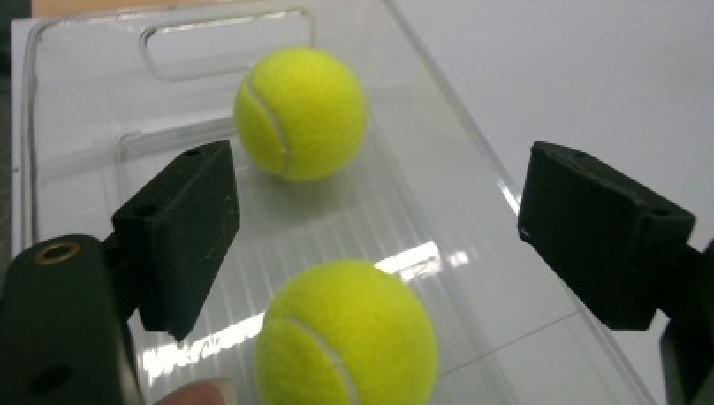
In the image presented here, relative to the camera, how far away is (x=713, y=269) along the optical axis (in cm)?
6.5

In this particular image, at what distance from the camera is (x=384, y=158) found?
0.237 metres

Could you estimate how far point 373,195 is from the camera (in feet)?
0.734

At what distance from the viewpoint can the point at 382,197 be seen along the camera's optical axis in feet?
0.733

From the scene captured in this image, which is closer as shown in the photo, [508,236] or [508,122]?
[508,236]

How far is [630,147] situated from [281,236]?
9.91 inches

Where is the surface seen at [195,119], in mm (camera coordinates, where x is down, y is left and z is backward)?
(-51, 99, -234)

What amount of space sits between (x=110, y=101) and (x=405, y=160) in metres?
0.172

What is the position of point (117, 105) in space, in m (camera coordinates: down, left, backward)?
(-0.055, 0.135, -0.214)

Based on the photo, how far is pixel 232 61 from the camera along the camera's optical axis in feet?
0.802

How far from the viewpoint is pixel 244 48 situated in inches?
9.72

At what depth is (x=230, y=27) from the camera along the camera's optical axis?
0.802ft

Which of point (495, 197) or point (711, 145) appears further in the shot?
point (711, 145)

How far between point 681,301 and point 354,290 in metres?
0.084

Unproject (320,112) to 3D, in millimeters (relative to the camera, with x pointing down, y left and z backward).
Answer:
(-40, 16, -169)

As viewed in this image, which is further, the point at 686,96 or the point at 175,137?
the point at 686,96

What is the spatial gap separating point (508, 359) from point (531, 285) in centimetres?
4.3

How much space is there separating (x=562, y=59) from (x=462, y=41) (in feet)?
0.281

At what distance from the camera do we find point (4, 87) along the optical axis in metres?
1.022

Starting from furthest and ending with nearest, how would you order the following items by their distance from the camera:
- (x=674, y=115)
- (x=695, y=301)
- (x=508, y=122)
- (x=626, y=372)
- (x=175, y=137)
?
(x=674, y=115) → (x=508, y=122) → (x=175, y=137) → (x=626, y=372) → (x=695, y=301)

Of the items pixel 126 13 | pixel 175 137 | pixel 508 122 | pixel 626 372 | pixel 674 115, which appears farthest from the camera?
pixel 674 115

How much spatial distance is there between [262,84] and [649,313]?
155 millimetres

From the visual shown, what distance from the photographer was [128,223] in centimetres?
6.9
